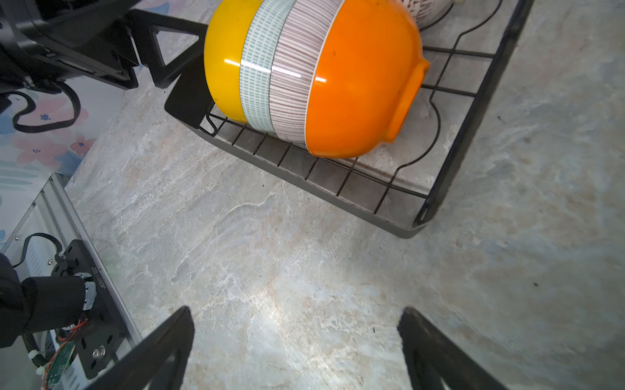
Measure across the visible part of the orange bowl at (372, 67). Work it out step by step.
Physical span: about 6.6 cm
Edges: (318, 64), (414, 98)
Span in pixels = sqrt((414 - 318)^2 + (98 - 64)^2) = 102 px
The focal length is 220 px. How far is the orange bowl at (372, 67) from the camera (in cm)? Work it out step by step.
Depth = focal length * physical span / span in pixels = 220 * 6.6 / 102 = 14.2 cm
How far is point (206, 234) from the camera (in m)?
0.278
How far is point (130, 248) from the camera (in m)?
0.322
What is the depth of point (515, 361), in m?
0.151
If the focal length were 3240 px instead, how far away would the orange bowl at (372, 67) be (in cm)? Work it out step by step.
Depth = focal length * physical span / span in pixels = 3240 * 6.6 / 102 = 209.6 cm
